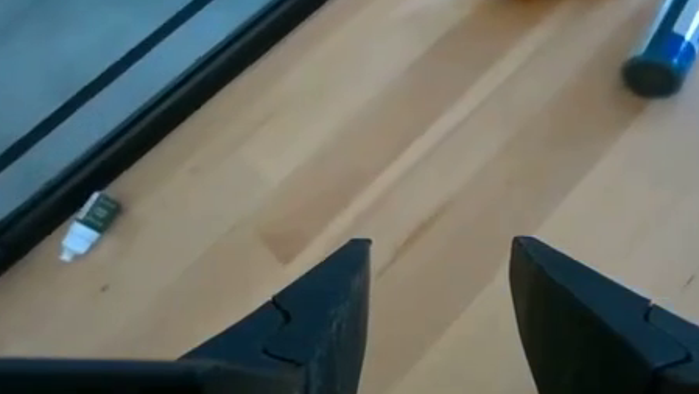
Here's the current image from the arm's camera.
Tell me if point (53, 105) is beyond 3 metres from the camera. nope
Point (632, 312) and point (273, 151): which of them is farther from the lens? point (273, 151)
Camera-to-point (396, 178) range? (in m) Digits only. 0.317
Need depth of point (19, 72) from the camera. (in m) Digits only. 1.878
